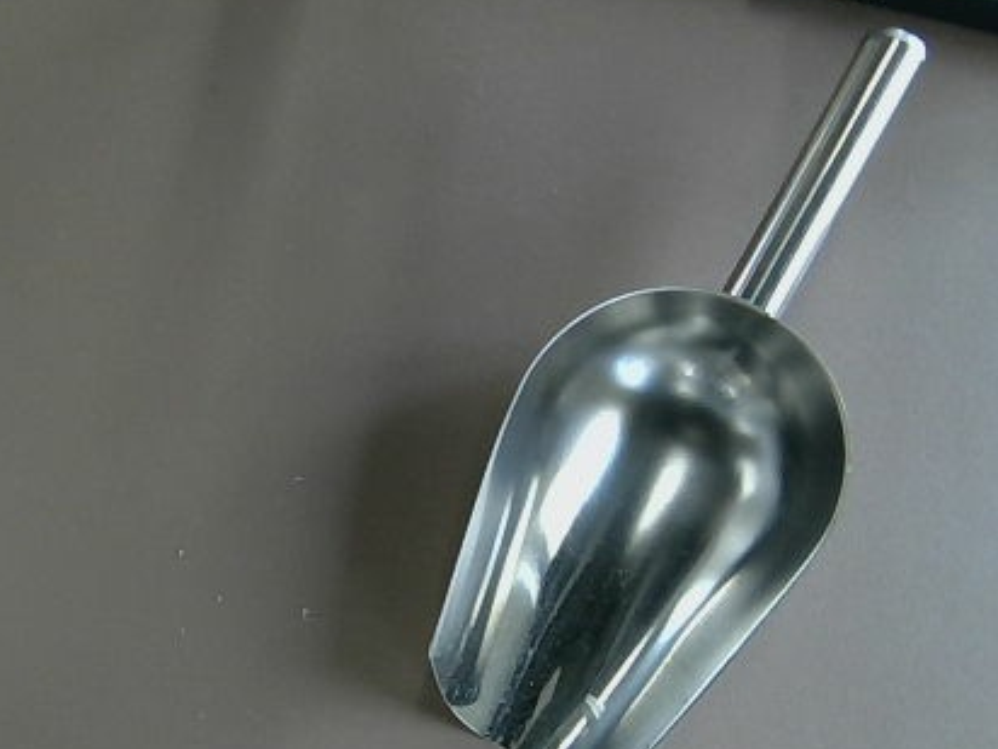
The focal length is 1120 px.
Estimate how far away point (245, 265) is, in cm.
36.9
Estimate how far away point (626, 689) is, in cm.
32.6
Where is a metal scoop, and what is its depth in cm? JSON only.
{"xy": [662, 486], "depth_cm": 33.9}
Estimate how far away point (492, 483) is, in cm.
32.5
